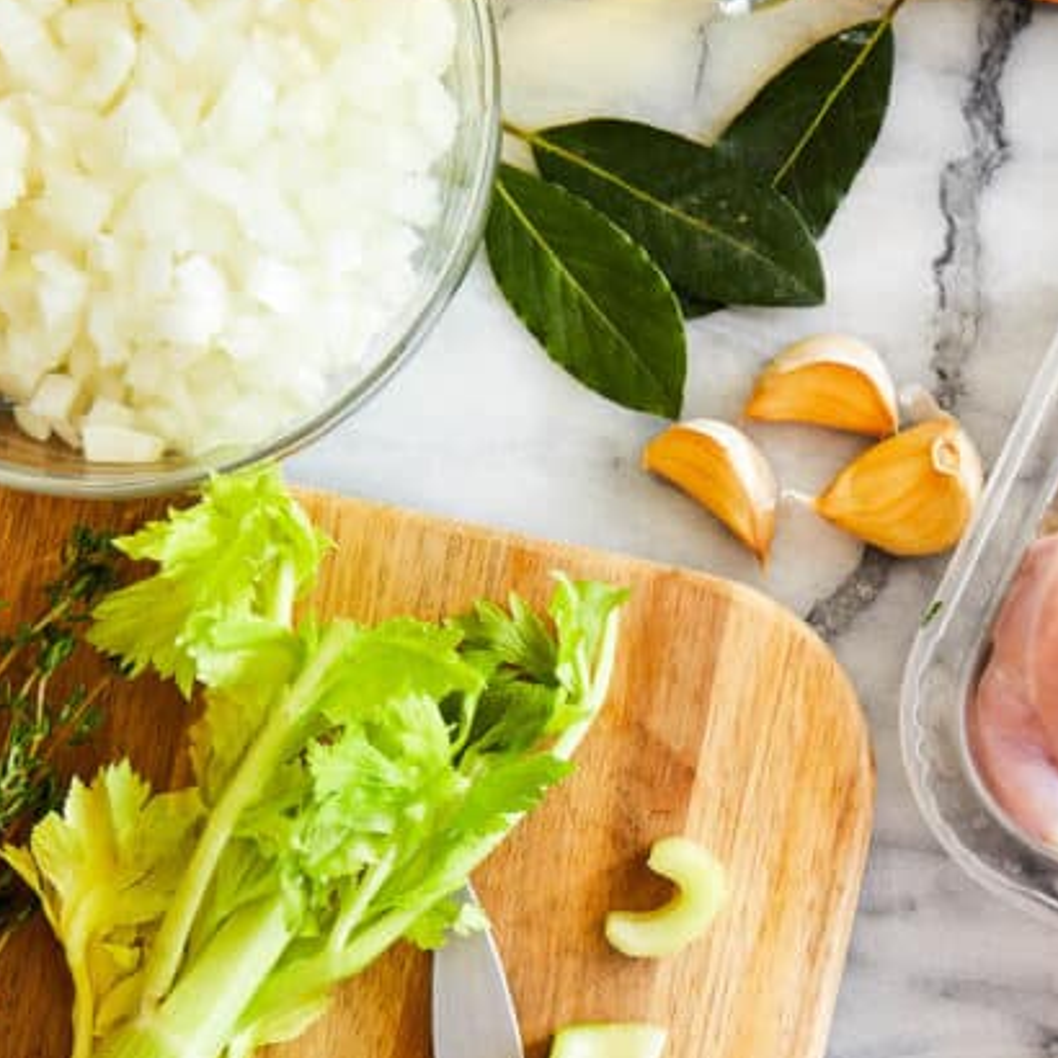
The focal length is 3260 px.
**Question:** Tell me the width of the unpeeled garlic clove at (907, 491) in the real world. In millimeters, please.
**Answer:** The true width of the unpeeled garlic clove at (907, 491) is 25 millimeters.

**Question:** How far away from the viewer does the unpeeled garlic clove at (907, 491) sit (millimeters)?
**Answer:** Looking through the camera, the unpeeled garlic clove at (907, 491) is about 669 millimeters away.

